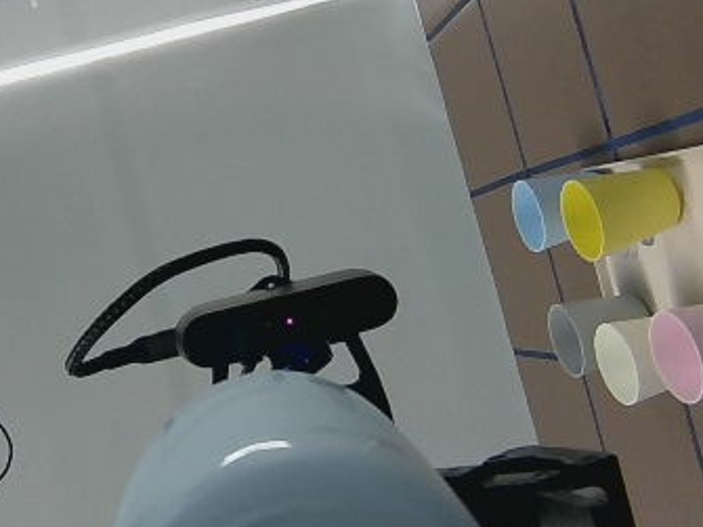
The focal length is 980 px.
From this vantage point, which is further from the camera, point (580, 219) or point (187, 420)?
point (580, 219)

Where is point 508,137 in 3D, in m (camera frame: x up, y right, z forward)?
(0.160, 0.197, 1.265)

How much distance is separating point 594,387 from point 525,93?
1.189 feet

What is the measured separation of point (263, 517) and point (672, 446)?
39.42 inches

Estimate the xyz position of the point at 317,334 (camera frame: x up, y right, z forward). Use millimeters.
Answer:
(-28, -13, 386)

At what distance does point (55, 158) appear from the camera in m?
1.965

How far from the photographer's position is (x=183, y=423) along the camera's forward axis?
180mm

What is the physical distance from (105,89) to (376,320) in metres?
1.714

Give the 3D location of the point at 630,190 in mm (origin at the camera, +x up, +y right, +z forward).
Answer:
(66, 246, 905)

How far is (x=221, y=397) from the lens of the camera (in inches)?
7.38

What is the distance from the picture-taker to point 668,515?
3.708 feet

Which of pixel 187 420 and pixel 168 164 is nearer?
pixel 187 420

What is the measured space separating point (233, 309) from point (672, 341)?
56.3cm

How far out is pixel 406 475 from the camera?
150 mm

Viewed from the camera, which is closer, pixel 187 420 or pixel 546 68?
pixel 187 420

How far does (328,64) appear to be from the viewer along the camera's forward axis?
2.041 meters

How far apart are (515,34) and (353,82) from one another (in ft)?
3.009

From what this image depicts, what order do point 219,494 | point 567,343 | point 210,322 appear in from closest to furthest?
point 219,494, point 210,322, point 567,343

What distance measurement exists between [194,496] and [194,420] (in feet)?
0.112

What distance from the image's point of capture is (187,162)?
2.004 m

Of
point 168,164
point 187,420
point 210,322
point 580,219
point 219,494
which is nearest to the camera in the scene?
point 219,494

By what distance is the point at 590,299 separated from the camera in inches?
41.64

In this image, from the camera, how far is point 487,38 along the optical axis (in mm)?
1241
